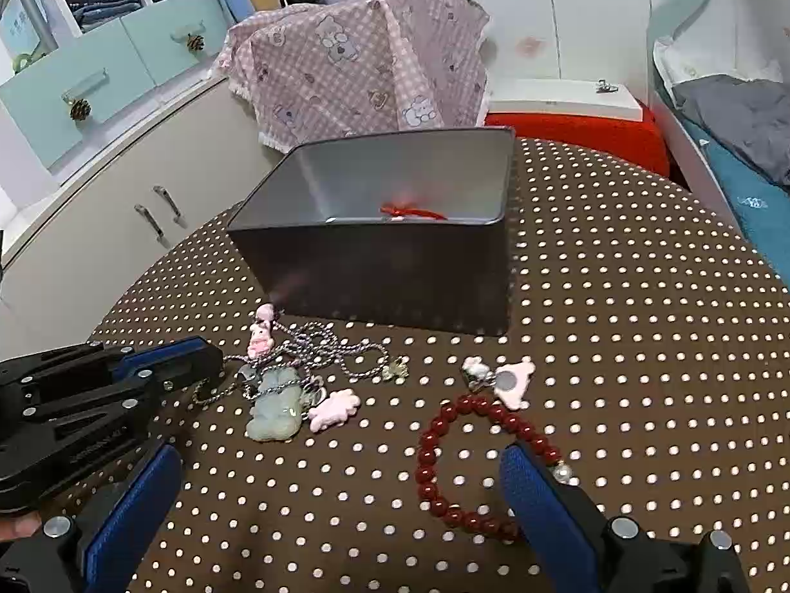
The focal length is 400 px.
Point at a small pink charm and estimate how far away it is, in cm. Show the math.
Position in the image: (338, 408)
Opposite edges: (311, 427), (354, 394)
Span in the image = √((354 − 311)² + (427 − 394)²) = 54 px
True span ≈ 2.5 cm
Distance = focal length × true span ÷ span in the image = 400 × 2.5 ÷ 54 = 18.5 cm
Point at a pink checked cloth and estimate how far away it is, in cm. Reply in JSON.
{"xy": [388, 59], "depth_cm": 75.5}
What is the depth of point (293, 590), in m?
0.138
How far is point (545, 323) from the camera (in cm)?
18.0
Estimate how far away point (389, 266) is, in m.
0.177
